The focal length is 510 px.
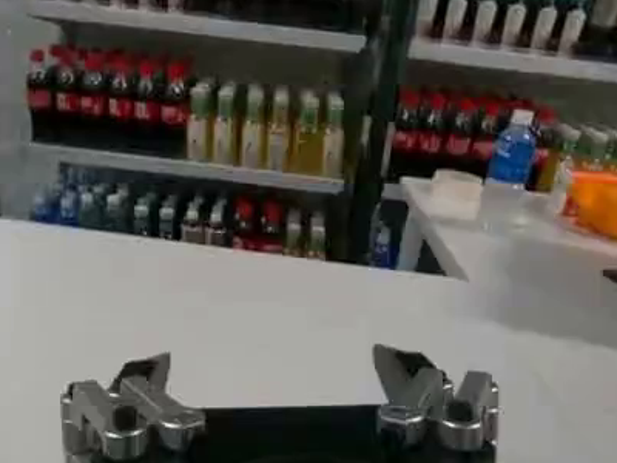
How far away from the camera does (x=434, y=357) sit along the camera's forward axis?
1.651 feet

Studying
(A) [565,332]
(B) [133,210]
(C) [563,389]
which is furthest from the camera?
(B) [133,210]

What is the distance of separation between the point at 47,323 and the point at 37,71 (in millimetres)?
1086

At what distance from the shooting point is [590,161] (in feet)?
4.64

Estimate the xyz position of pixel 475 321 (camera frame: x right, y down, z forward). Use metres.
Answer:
(0.186, 0.101, 0.585)

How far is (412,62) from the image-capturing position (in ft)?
4.94

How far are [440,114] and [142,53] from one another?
0.91m

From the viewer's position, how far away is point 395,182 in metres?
1.35

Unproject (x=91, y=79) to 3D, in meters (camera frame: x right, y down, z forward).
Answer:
(-0.567, -0.397, 1.305)

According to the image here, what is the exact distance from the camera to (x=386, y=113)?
48.46 inches

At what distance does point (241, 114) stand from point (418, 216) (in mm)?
607

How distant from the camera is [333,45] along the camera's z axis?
1.32 m

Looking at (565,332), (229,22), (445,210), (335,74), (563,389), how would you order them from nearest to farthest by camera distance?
(563,389) → (565,332) → (445,210) → (229,22) → (335,74)

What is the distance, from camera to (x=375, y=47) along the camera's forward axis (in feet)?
3.93

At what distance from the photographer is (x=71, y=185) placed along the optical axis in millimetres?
1532

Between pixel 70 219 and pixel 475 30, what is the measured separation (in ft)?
3.88

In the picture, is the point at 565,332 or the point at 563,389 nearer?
the point at 563,389

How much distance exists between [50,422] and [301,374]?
20.5cm

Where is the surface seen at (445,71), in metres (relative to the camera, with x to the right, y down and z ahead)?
(0.392, -0.462, 1.545)

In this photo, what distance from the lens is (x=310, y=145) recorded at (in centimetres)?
136.7

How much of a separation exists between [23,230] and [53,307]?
214mm

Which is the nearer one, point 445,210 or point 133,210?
point 445,210

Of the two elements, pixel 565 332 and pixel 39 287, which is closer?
pixel 39 287
